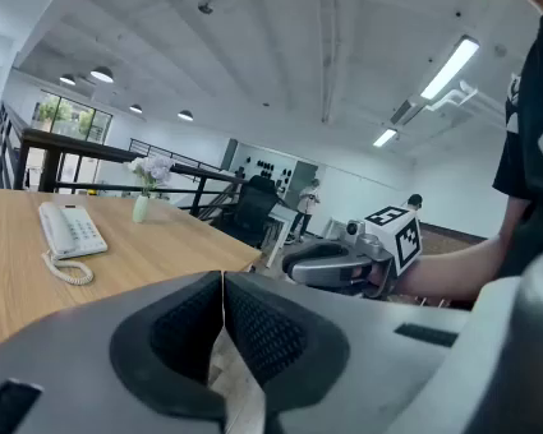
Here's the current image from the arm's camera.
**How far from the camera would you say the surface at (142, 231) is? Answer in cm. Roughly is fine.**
69 cm.

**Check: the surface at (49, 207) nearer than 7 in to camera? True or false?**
False.

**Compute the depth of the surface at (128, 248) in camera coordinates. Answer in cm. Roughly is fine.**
54 cm.

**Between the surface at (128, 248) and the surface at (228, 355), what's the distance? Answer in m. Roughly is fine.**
1.02 m.

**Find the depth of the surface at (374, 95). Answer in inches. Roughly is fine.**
129 in.

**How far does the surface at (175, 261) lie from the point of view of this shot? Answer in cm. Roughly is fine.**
63 cm.

